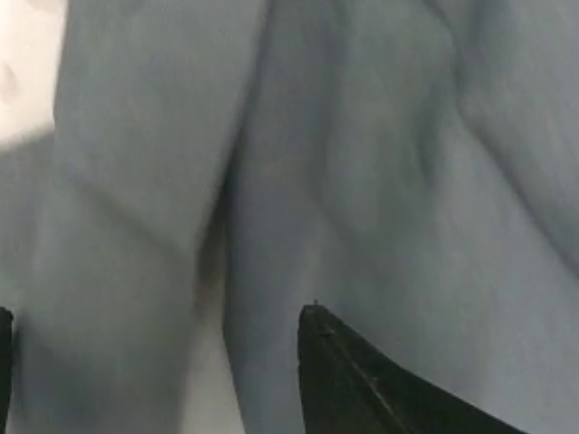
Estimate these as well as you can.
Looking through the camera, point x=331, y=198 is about 19 cm away.
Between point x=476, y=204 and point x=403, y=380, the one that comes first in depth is point x=403, y=380.
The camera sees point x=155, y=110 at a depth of 17 cm.
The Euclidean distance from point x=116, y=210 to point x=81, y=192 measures 1 cm.
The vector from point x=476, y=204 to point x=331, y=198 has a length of 3 cm.
